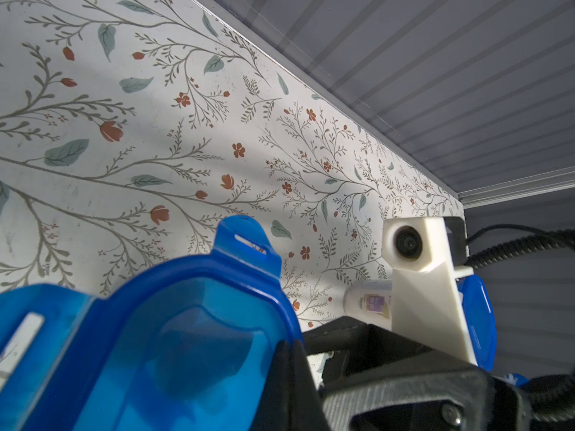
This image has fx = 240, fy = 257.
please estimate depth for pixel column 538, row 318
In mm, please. Around 584 mm.
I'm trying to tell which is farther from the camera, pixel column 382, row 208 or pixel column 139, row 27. Farther: pixel column 382, row 208
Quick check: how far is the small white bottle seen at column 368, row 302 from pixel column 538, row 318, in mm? It comes to 592 mm.
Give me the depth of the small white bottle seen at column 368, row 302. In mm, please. The camera is 301 mm from the small white bottle seen at column 368, row 302.
